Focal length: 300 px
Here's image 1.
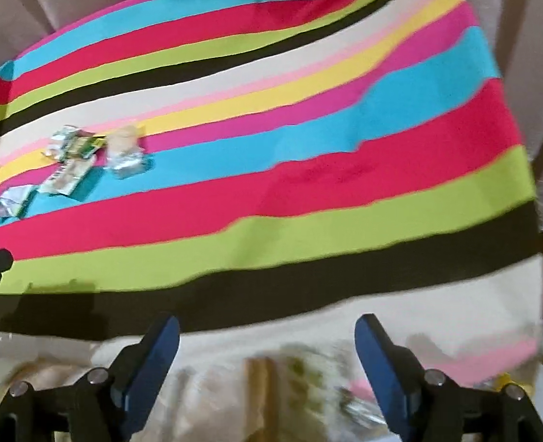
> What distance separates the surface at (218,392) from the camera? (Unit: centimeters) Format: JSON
{"answer_cm": 12.0}
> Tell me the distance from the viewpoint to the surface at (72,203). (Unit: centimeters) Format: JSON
{"answer_cm": 28.8}
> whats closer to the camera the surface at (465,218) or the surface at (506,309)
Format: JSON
{"answer": "surface at (506,309)"}
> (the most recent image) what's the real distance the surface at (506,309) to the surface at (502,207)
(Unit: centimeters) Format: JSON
{"answer_cm": 8.2}
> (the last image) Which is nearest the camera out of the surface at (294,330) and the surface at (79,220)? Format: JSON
{"answer": "surface at (294,330)"}
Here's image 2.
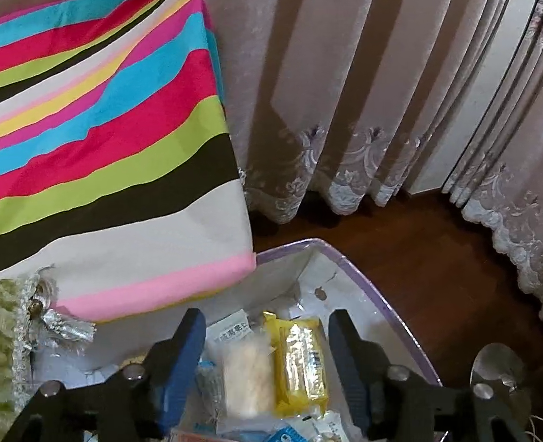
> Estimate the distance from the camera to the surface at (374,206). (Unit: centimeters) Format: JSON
{"answer_cm": 132.1}
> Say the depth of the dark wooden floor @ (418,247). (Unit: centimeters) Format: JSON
{"answer_cm": 122.2}
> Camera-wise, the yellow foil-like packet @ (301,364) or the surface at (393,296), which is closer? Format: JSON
{"answer": "yellow foil-like packet @ (301,364)"}
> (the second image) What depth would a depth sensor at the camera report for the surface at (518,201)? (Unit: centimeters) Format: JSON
{"answer_cm": 106.7}
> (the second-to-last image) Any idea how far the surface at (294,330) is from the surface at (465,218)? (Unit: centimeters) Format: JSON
{"answer_cm": 16.7}
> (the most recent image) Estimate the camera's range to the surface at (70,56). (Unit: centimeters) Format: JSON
{"answer_cm": 39.7}
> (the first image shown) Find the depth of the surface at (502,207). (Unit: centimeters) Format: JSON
{"answer_cm": 19.0}
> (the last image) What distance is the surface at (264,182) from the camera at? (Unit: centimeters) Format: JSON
{"answer_cm": 87.7}
